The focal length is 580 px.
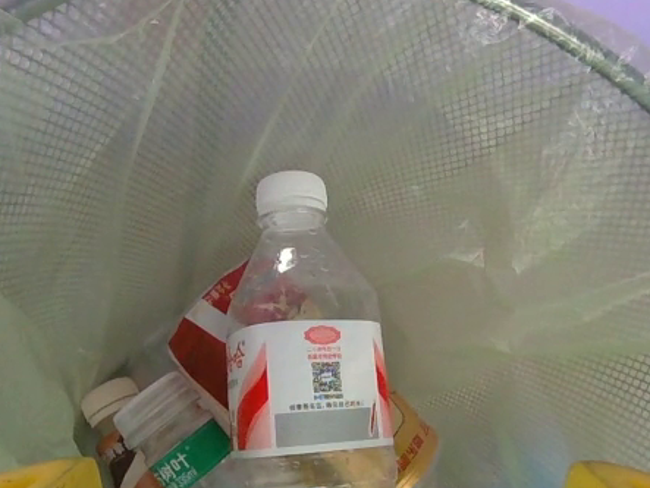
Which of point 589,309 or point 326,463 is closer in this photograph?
point 326,463

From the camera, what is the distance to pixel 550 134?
222mm

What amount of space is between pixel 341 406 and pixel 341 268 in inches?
2.35

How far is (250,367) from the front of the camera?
0.717ft

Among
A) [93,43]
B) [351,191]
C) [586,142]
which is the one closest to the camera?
[93,43]

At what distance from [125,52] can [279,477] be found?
156 mm

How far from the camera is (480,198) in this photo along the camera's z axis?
25.4cm

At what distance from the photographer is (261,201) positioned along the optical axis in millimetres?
256

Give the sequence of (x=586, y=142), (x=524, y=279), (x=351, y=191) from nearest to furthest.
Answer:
(x=586, y=142) → (x=524, y=279) → (x=351, y=191)

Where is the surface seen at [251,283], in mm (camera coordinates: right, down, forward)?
(-31, 17, 240)

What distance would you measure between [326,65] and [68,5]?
0.094 metres

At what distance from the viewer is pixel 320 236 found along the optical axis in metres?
0.252

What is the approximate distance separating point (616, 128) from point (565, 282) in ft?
0.216

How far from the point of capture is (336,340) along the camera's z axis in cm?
21.7

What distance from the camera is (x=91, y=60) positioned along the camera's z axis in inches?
7.59

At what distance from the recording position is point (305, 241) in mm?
247

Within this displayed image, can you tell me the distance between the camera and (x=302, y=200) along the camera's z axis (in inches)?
9.92

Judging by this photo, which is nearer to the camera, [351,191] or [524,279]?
[524,279]

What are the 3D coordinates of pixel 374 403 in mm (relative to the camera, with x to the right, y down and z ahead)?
(19, 60, 215)

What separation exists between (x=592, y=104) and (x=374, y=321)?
11.4cm

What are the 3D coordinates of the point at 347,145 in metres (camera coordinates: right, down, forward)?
(0.010, -0.044, 0.261)
